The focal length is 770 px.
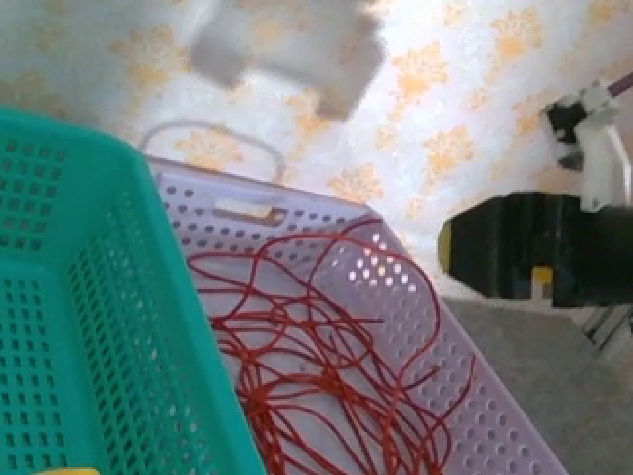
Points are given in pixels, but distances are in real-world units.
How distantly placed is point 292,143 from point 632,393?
1.587ft

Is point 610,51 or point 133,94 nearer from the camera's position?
point 133,94

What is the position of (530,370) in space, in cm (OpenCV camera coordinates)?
(22.0, 13.7, 77.6)

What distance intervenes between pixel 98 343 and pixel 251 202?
0.661ft

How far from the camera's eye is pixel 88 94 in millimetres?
574

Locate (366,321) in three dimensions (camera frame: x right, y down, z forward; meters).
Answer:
(0.045, 0.074, 0.680)

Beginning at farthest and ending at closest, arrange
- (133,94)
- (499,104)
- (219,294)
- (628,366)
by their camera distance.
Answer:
1. (628,366)
2. (499,104)
3. (219,294)
4. (133,94)

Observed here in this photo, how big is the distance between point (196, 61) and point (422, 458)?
34.3 cm

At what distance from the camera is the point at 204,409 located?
0.396 meters

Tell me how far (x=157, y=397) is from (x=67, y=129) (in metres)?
0.216

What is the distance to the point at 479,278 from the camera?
17.27 inches

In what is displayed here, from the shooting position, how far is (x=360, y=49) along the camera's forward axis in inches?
24.38

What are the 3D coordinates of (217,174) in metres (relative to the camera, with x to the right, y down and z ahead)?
(-0.079, -0.051, 0.638)

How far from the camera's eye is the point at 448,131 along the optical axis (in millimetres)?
699

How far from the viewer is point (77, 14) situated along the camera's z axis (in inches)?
21.13

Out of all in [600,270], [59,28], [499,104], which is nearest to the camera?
[600,270]

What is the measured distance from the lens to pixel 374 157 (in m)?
0.690

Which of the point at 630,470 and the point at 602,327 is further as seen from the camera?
the point at 602,327

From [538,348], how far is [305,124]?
0.370 m

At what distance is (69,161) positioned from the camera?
550 millimetres

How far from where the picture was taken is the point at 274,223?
0.678m

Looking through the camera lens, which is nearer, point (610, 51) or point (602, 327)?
point (610, 51)

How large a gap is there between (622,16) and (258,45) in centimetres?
34.2
